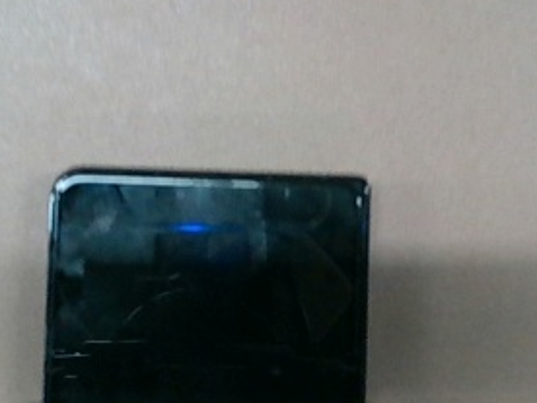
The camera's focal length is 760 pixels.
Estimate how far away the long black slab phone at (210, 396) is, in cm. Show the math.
Physical size ≈ 6.4 cm
Endpoints: (46, 392), (363, 401)
Size in pixels = √((363 - 46)² + (401 - 392)²) = 317 px
Depth = focal length · physical size / size in pixels = 760 · 6.4 / 317 = 15.3 cm
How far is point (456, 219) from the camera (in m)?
0.18
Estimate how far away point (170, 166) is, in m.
0.17
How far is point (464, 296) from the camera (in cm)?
17.8
